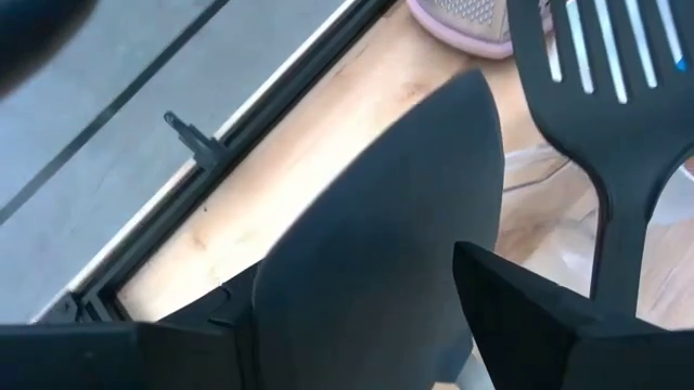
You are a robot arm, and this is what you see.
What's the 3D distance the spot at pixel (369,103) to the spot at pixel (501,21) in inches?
About 4.6 in
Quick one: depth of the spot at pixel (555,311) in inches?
About 2.5 in
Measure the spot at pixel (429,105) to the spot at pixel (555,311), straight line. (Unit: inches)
About 1.9 in
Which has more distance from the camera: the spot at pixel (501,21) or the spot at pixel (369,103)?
The spot at pixel (369,103)
